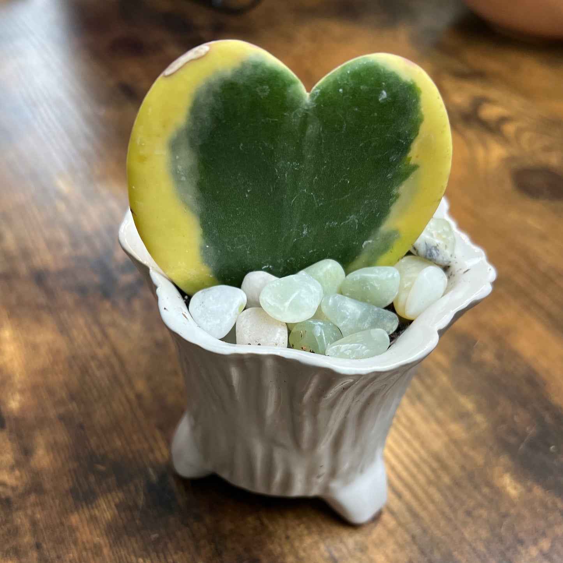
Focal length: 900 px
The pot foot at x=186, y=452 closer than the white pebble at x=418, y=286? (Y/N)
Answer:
N
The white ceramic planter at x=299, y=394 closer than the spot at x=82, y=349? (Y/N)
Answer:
Y
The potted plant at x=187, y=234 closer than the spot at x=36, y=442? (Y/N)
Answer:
Y
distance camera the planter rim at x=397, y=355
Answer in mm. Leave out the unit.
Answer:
189
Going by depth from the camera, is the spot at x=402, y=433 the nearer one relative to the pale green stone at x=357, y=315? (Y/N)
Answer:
N
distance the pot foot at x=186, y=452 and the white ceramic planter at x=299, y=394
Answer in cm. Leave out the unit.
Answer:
5.7
